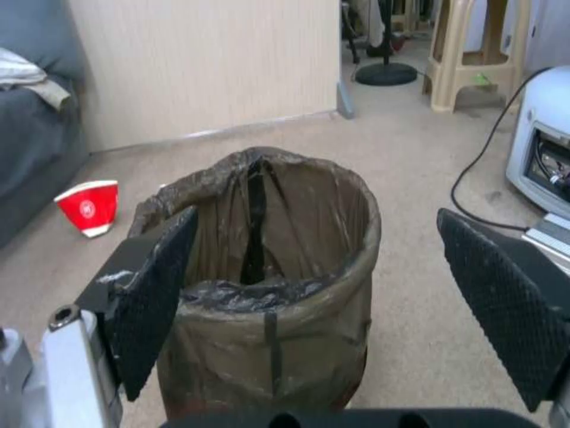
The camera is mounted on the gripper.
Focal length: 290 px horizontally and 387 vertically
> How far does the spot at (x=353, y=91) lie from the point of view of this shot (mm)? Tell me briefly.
I'd say 1687 mm.
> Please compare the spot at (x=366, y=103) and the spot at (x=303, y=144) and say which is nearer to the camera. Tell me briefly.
The spot at (x=303, y=144) is nearer the lens.
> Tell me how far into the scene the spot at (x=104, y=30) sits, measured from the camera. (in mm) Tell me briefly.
Estimated at 1154 mm.
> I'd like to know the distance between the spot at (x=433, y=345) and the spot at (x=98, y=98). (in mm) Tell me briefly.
roughly 1396 mm
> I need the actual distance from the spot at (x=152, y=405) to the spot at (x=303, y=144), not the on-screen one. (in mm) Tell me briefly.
It comes to 896 mm.
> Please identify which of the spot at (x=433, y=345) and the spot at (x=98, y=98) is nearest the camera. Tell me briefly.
The spot at (x=433, y=345) is closer.
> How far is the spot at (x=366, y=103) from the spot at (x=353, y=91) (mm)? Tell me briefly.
They're about 200 mm apart.
